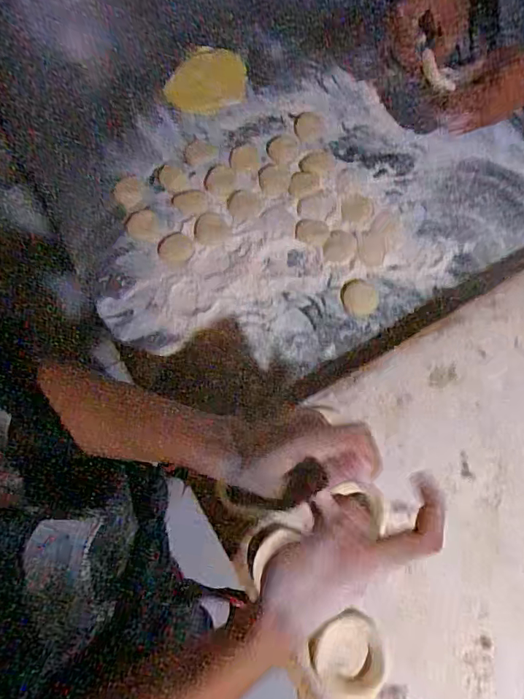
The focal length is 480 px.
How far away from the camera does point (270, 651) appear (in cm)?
41.4

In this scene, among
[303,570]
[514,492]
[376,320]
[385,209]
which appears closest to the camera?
[303,570]

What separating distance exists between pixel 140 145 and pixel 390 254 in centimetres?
39.4

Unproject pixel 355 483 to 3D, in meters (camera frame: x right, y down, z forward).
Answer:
(0.063, 0.090, 0.324)

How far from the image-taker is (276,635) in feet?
1.366

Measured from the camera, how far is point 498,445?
1.619ft

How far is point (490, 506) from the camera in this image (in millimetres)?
468

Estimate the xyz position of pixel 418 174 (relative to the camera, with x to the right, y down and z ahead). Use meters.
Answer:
(0.216, -0.243, 0.665)

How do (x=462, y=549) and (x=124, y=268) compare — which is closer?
(x=462, y=549)

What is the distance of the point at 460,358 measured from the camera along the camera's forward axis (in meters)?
0.522

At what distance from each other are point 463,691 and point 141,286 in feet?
1.745

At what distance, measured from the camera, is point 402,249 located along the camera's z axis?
24.29 inches

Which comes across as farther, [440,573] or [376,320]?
[376,320]

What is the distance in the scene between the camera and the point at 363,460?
1.060 ft

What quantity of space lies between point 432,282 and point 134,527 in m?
0.442

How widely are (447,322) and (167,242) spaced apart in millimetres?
363

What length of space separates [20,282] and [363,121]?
1.680 ft

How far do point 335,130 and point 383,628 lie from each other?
2.005 feet

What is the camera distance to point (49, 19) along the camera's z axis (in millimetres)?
728

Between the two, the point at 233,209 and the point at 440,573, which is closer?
the point at 440,573

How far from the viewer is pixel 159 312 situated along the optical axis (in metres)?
0.593

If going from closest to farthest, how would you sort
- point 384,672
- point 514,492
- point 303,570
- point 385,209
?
point 303,570
point 384,672
point 514,492
point 385,209

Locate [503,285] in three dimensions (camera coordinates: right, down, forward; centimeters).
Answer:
(28.1, -7.4, 56.1)
